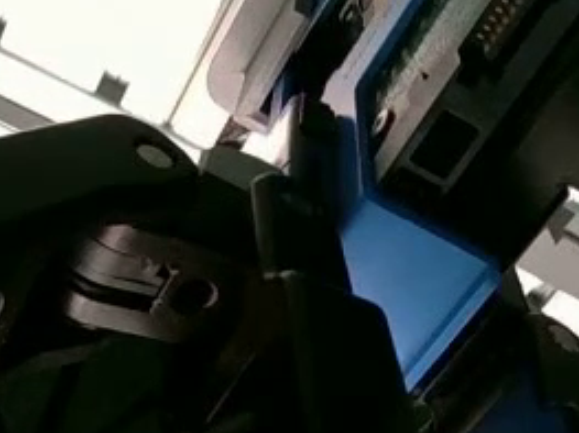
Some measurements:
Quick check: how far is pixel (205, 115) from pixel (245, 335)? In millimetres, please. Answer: 181
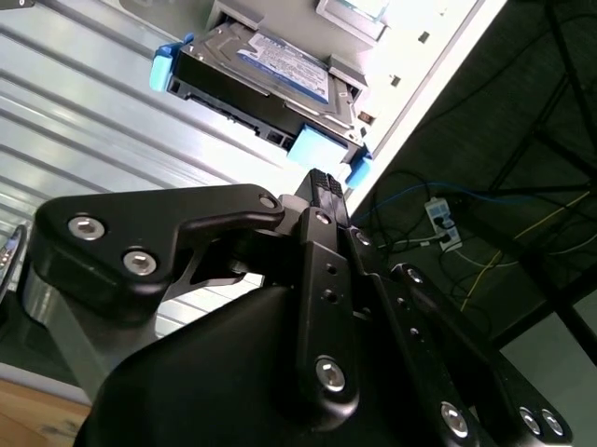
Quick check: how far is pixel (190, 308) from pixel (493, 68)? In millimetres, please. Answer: 1083
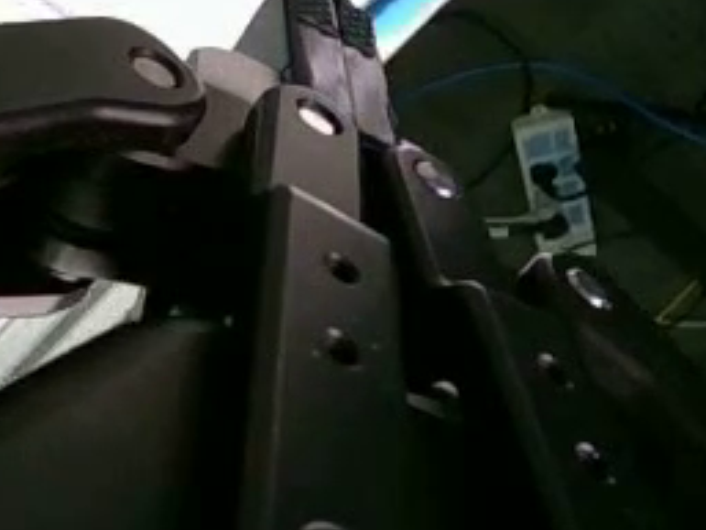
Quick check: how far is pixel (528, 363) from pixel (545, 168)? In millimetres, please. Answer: 1341
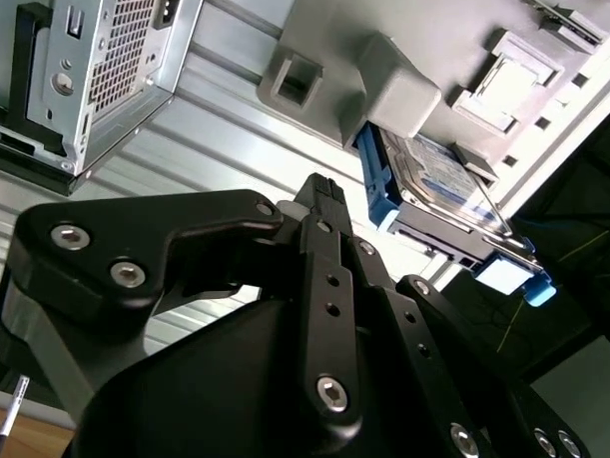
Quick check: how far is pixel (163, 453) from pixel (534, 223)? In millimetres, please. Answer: 1422
